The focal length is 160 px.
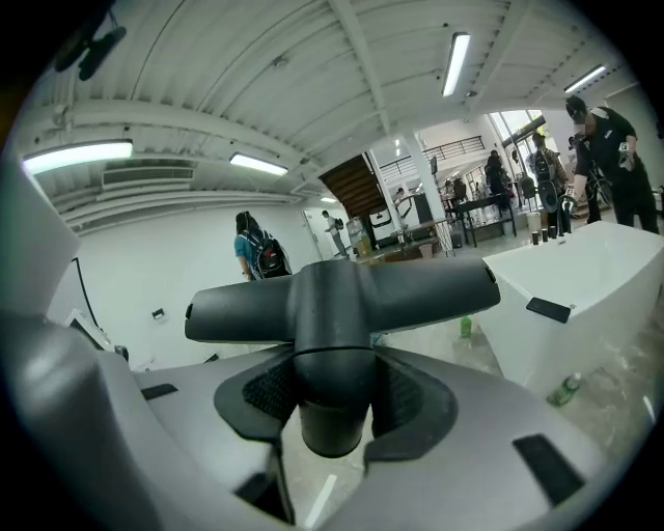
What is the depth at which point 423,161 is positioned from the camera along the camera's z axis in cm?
254.8

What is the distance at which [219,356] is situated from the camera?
1722mm

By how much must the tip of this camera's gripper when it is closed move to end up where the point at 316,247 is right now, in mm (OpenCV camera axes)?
(-642, -738, 4941)

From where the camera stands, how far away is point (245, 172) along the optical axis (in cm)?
236.3

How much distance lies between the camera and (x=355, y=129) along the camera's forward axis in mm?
2326

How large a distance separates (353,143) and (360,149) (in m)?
0.214

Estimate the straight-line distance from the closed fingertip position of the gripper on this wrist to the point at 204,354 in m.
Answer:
2.936

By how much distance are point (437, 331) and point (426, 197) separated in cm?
273.3

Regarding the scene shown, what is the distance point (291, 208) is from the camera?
433.9 cm

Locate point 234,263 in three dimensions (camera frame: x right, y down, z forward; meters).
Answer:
(-1.927, -0.085, 2.669)

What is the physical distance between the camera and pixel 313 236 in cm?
498.9

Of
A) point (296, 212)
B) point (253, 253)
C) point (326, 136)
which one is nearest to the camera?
point (253, 253)

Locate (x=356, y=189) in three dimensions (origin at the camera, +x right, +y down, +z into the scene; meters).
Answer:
(0.530, -2.165, 4.007)

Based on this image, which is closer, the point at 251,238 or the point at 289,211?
the point at 251,238

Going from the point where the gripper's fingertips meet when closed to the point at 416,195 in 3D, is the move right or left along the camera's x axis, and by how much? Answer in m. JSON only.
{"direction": "right", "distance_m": 1.743}

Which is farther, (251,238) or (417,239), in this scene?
(417,239)

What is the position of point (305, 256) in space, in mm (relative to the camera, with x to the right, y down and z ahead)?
(-914, -342, 4514)

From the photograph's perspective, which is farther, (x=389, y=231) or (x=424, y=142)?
(x=424, y=142)

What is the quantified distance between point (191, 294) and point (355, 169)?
421.3 centimetres

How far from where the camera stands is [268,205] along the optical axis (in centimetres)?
359.1

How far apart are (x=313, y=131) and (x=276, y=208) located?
223.5 cm

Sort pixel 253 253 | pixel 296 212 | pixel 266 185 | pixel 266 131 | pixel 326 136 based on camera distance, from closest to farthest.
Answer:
1. pixel 253 253
2. pixel 266 131
3. pixel 326 136
4. pixel 266 185
5. pixel 296 212

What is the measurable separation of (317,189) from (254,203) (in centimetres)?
191.7

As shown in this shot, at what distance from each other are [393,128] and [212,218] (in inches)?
152.94

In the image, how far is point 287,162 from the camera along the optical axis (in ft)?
8.506

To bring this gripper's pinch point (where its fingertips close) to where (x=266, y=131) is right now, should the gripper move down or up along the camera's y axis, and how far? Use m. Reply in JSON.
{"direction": "up", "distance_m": 1.996}

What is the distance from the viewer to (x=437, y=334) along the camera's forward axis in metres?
1.119
